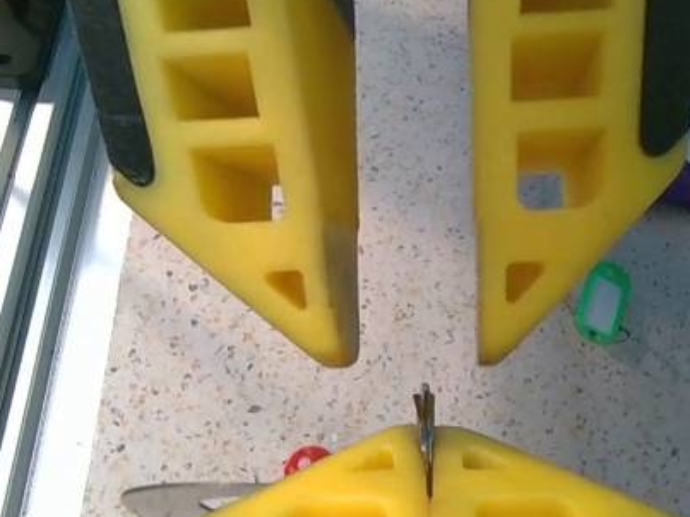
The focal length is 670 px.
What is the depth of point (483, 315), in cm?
8.8
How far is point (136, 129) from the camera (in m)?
0.083
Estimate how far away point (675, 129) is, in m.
0.080
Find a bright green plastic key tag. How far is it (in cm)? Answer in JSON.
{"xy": [603, 305], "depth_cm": 33.5}
